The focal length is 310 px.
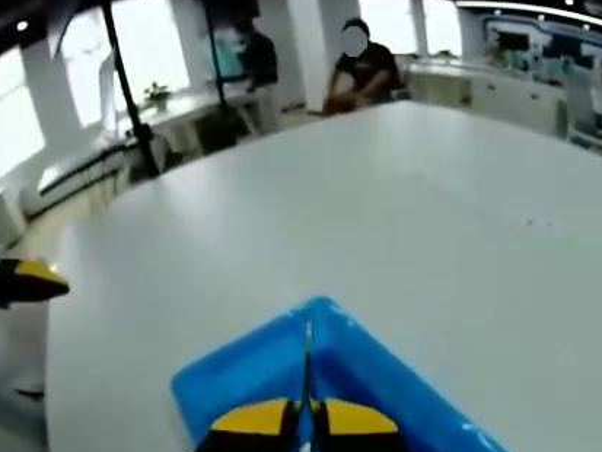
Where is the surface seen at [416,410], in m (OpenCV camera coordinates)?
(0.067, 0.105, 0.146)

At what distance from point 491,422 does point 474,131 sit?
73.8 centimetres

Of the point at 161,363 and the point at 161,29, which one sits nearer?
the point at 161,363

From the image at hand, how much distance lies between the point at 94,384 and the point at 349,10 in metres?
4.48

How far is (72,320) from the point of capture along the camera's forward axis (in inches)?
11.84

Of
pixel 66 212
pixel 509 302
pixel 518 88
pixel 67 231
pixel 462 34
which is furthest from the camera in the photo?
pixel 462 34

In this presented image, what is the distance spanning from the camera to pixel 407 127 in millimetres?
751

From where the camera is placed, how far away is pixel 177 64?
3.52m

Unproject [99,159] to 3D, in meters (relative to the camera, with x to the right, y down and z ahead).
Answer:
(-0.498, -0.175, 0.640)

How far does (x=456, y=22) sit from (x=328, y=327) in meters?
6.80

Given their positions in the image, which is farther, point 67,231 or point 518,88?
point 518,88

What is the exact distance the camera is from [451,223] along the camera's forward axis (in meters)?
0.36

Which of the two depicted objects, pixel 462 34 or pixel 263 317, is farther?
pixel 462 34

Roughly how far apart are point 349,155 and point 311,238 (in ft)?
0.97

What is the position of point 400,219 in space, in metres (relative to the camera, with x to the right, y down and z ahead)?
(0.127, -0.010, 0.382)

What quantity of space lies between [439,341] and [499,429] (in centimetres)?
9.0

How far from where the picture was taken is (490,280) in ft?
0.87

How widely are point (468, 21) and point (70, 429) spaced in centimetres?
694.4

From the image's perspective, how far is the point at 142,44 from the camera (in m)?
3.14

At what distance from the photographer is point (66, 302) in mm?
333

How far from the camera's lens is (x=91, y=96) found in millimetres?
3086

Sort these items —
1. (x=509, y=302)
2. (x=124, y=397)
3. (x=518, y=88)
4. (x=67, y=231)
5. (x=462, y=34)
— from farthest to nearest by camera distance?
(x=462, y=34), (x=518, y=88), (x=67, y=231), (x=509, y=302), (x=124, y=397)

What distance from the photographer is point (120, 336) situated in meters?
0.27
